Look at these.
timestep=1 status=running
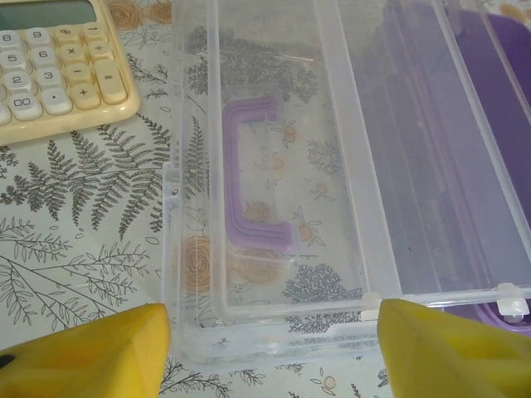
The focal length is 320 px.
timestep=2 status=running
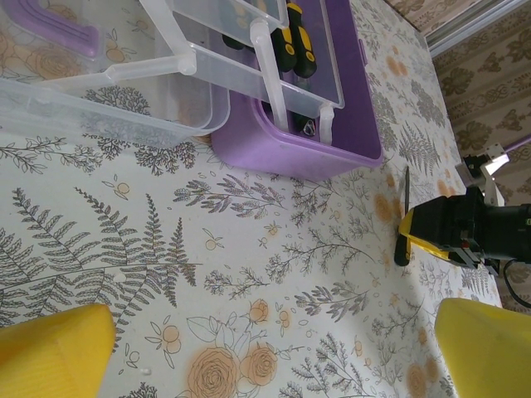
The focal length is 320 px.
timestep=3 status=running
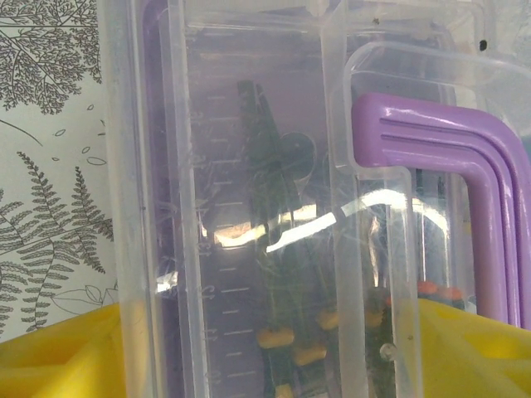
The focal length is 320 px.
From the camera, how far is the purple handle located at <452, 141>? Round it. 11 centimetres
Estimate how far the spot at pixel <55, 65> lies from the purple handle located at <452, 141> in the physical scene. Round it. 20 centimetres
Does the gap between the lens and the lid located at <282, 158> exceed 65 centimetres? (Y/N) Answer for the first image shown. N
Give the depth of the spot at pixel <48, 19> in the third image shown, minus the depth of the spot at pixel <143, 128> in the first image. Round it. -8 centimetres
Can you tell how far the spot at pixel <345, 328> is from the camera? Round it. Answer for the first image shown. 23 centimetres
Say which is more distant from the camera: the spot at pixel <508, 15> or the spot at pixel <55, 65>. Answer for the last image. The spot at pixel <508, 15>
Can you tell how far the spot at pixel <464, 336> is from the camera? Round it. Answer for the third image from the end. 7 centimetres
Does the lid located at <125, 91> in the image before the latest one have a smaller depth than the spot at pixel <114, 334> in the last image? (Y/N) N
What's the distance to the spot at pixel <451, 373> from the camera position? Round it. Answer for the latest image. 7 centimetres
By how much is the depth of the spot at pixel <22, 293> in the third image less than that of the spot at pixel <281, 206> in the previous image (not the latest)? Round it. 13 centimetres
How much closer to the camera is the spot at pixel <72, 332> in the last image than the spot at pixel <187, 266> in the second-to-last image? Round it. 15 centimetres
